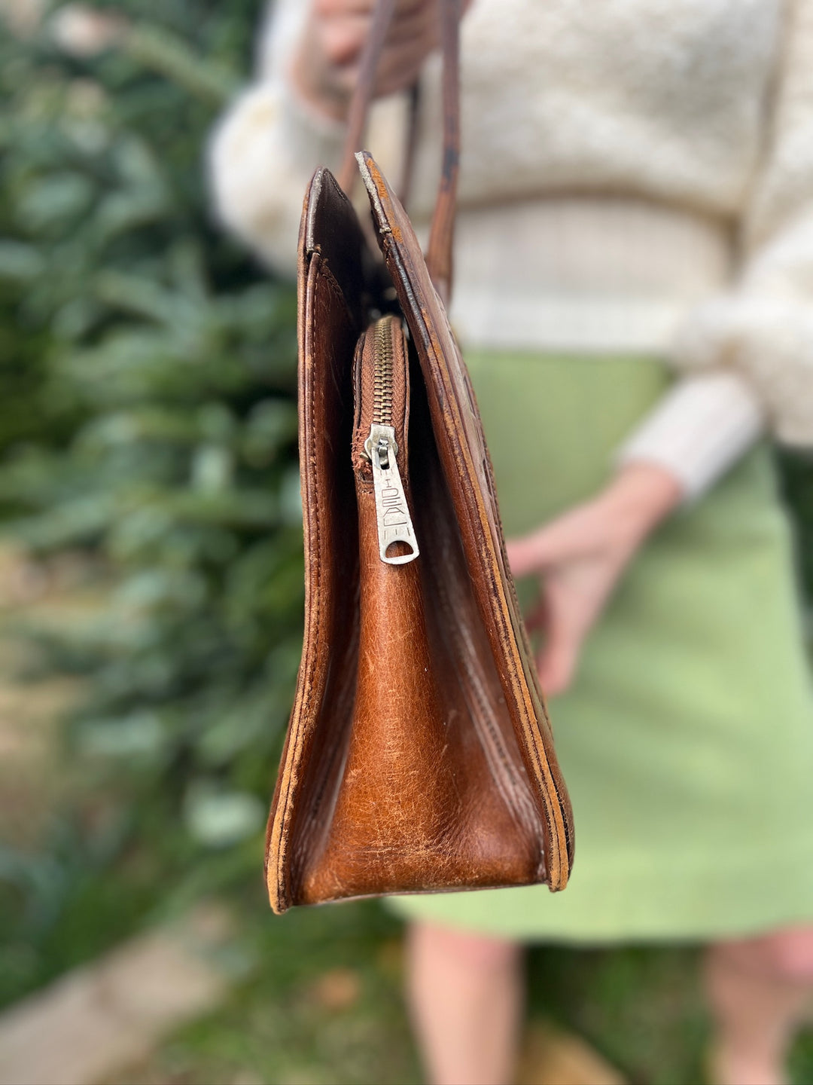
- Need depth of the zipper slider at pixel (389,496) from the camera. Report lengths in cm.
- 31.3 centimeters
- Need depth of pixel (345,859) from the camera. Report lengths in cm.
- 34.9 centimeters
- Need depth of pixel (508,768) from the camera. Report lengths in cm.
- 35.9 centimeters
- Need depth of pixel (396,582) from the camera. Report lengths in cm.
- 32.1 centimeters
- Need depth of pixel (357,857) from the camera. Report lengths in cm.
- 34.7 centimeters
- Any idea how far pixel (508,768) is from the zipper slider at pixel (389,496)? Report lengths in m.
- 0.114 meters
